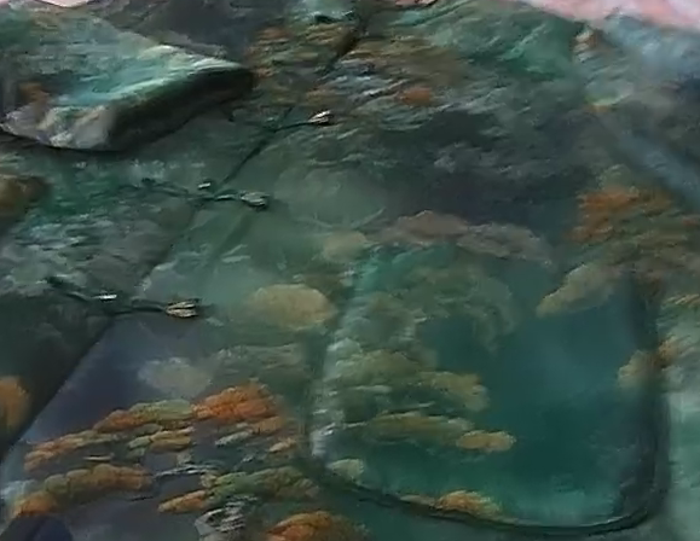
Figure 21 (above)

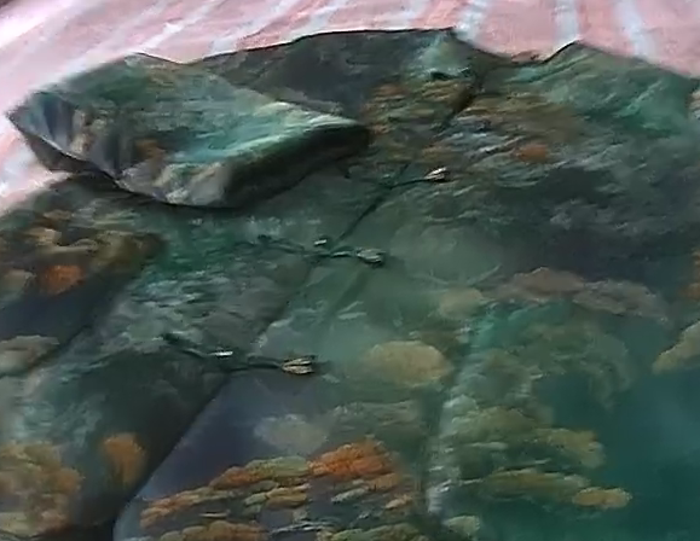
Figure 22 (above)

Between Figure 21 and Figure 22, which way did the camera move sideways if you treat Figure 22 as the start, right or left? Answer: Right.
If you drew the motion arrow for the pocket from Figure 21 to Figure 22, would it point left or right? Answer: Right.
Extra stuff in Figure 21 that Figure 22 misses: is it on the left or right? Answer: Right.
